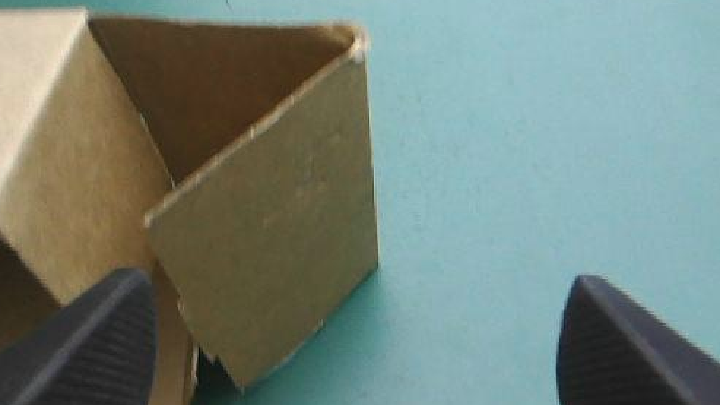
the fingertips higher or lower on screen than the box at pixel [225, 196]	lower
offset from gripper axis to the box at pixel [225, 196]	45 mm to the left and 38 mm down
